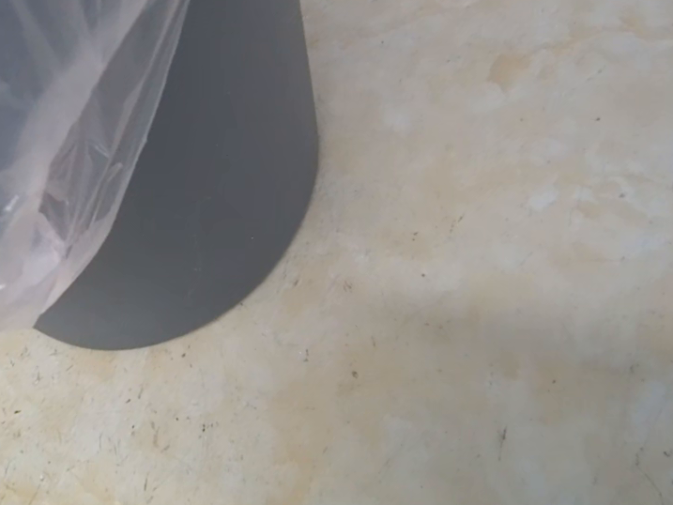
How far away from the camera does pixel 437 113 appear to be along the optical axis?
0.310 metres

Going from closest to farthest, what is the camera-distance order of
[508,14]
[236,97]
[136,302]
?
[236,97]
[136,302]
[508,14]

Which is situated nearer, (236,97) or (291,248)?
(236,97)

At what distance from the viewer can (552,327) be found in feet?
0.875

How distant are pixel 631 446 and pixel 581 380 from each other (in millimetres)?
23

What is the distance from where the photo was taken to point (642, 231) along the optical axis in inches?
10.99

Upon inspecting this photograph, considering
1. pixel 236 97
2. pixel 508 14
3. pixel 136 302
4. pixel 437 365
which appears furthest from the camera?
pixel 508 14

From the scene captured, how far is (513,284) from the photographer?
27.5cm

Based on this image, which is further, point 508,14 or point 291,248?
point 508,14

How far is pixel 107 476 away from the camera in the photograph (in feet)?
0.839

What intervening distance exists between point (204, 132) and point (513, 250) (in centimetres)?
14.3

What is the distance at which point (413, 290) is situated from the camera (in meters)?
0.277

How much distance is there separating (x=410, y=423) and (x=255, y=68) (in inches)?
5.38

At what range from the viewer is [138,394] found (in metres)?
0.268

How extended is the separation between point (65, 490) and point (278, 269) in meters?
0.126

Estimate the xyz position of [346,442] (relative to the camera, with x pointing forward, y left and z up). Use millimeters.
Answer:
(255, -1, -67)

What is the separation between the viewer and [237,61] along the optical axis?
19.1cm

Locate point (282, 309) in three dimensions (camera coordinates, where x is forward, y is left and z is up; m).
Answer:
(0.278, 0.026, -0.023)

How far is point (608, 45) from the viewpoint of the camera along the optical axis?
0.315m

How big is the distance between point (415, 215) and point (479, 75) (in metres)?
0.074

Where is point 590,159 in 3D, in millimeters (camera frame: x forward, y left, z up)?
(294, -99, 37)

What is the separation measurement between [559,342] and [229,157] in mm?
139
